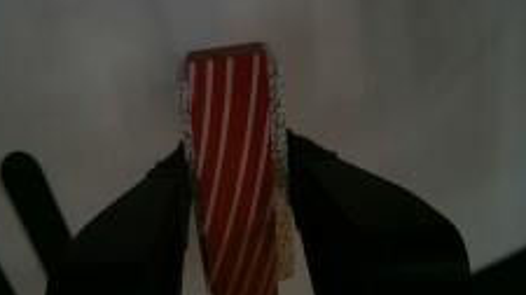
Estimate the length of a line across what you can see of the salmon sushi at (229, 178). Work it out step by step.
Physical size ≈ 2.9 cm
Opposite edges: (192, 183), (285, 173)
Size in the image = √((285 − 192)² + (183 − 173)²) = 94 px
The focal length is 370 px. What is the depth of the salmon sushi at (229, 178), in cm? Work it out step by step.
Depth = focal length × physical size ÷ size in the image = 370 × 2.9 ÷ 94 = 11.4 cm
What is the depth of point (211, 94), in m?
0.106
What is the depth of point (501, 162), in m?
0.235
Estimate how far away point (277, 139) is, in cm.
11.2
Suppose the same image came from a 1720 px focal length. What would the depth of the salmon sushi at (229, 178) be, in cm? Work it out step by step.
Depth = focal length × physical size ÷ size in the image = 1720 × 2.9 ÷ 94 = 53.1 cm
